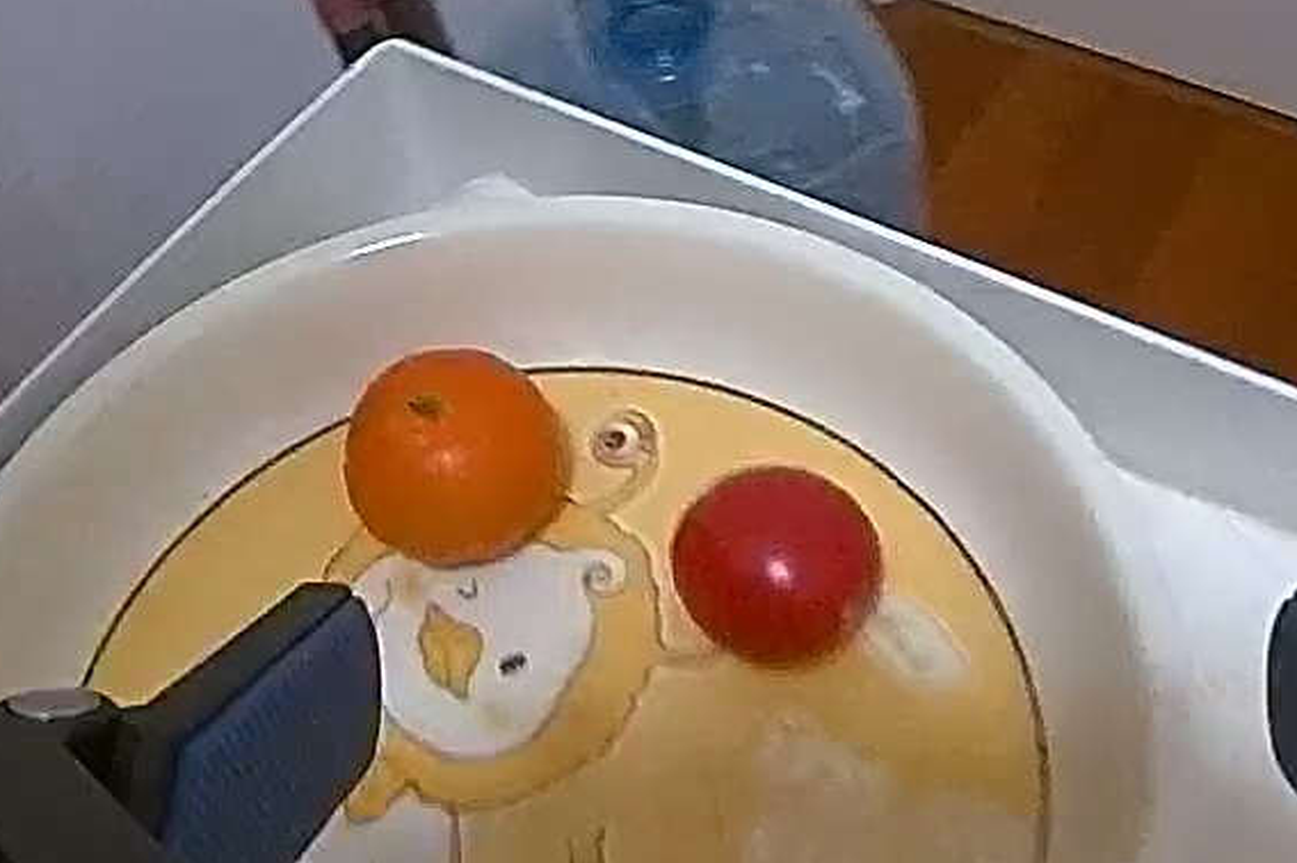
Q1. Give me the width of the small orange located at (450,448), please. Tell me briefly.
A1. The breadth of the small orange located at (450,448) is about 36 mm.

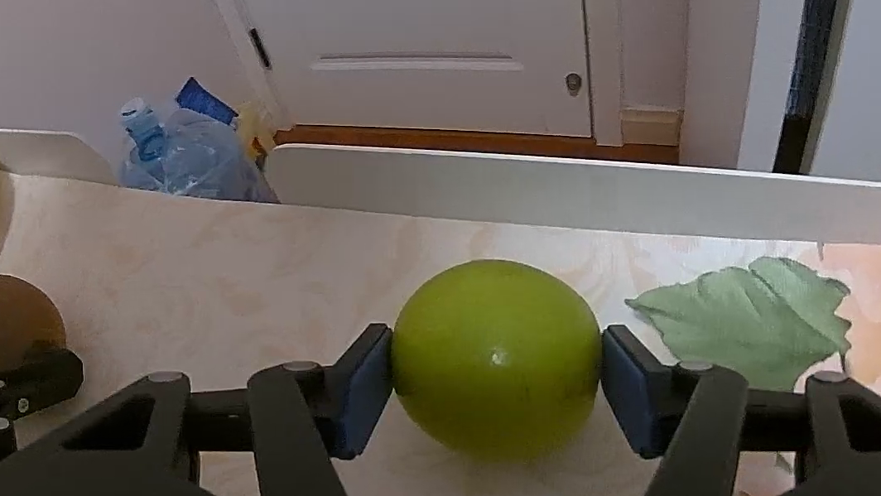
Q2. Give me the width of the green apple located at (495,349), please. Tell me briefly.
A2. The breadth of the green apple located at (495,349) is about 42 mm.

